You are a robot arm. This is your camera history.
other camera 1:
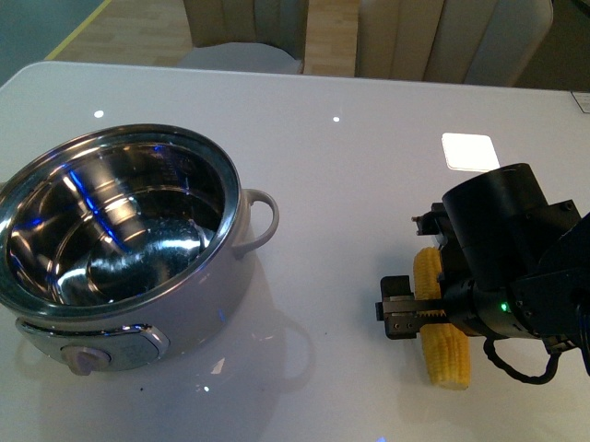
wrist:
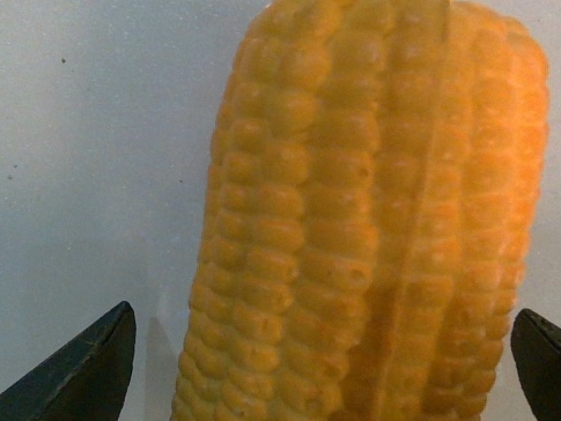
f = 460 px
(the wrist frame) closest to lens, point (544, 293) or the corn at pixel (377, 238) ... corn at pixel (377, 238)
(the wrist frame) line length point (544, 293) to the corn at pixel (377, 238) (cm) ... 6.9
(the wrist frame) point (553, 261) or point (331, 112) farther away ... point (553, 261)
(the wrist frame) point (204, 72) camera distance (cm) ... 10.1
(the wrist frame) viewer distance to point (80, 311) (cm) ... 10.5
